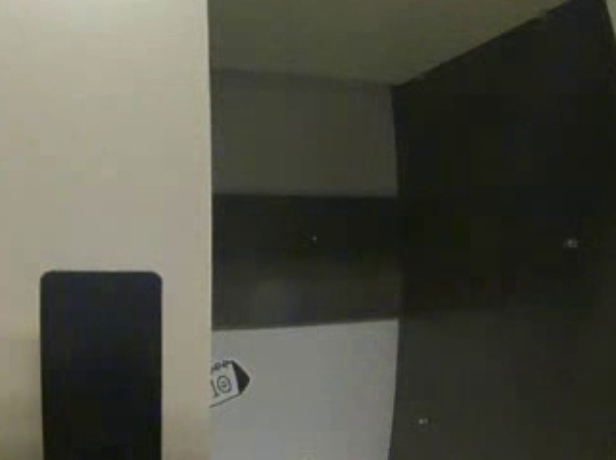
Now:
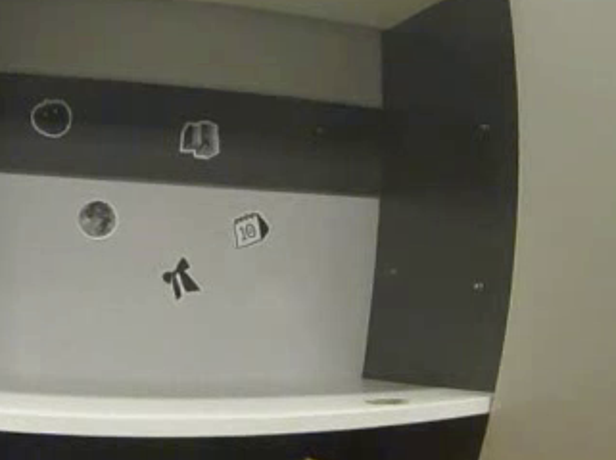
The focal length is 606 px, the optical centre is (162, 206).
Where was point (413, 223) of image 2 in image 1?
[451, 353]
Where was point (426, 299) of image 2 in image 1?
[473, 448]
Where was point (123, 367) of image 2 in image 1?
out of view
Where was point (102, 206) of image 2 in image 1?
hidden
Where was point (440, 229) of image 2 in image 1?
[493, 371]
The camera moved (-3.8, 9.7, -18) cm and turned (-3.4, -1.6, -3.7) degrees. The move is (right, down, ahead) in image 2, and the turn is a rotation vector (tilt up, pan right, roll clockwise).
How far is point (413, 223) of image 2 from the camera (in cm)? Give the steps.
Match in image 1: (451, 353)
Lens distortion: too large to triangulate
Depth by eye ~ 58.8 cm
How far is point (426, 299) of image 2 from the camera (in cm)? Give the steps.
Match in image 1: (473, 448)
Lens distortion: too large to triangulate
Depth by eye ~ 54.9 cm
